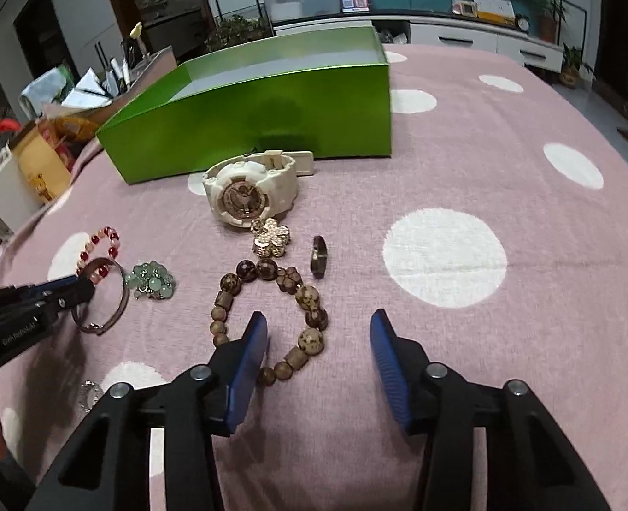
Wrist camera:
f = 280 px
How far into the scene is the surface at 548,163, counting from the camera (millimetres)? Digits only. 174
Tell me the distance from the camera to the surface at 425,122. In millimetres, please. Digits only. 227
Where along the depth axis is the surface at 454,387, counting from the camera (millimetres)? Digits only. 67
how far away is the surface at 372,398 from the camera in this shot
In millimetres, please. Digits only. 108
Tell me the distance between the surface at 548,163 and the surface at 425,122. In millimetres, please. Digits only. 122
